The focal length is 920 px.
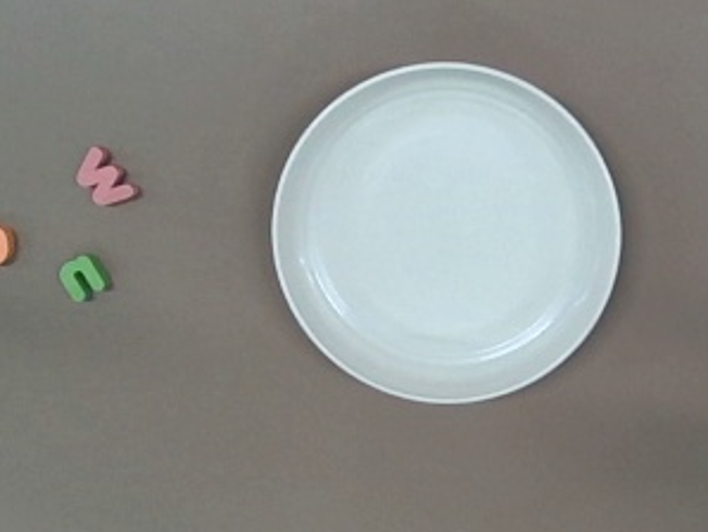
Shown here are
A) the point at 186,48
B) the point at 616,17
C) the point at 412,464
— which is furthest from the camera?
the point at 412,464

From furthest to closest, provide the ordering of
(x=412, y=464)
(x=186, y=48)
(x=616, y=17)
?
1. (x=412, y=464)
2. (x=186, y=48)
3. (x=616, y=17)

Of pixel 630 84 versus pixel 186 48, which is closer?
pixel 630 84

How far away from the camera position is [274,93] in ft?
1.780

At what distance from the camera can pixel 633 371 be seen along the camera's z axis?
545mm

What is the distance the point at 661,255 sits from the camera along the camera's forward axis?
0.526 meters

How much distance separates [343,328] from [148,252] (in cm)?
12.8

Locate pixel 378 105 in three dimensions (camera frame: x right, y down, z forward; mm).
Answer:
(15, -91, 522)

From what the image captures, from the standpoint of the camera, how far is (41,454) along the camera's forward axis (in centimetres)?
62.4

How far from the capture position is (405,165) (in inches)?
20.99

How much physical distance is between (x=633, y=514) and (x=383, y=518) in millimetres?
159

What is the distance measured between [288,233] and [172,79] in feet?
0.372

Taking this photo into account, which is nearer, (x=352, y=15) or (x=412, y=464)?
(x=352, y=15)

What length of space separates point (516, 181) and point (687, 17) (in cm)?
13.3

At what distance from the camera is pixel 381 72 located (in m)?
0.530

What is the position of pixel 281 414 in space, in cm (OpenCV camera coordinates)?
(-4.4, 9.3, 59.0)

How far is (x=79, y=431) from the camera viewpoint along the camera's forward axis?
2.020 feet

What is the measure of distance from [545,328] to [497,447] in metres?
0.087

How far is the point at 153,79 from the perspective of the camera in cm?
55.3

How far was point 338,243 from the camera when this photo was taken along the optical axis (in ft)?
1.804

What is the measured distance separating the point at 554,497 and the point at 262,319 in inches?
8.43

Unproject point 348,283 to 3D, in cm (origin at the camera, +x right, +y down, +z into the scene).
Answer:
(-0.2, 1.0, 55.4)

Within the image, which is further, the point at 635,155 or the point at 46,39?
the point at 46,39
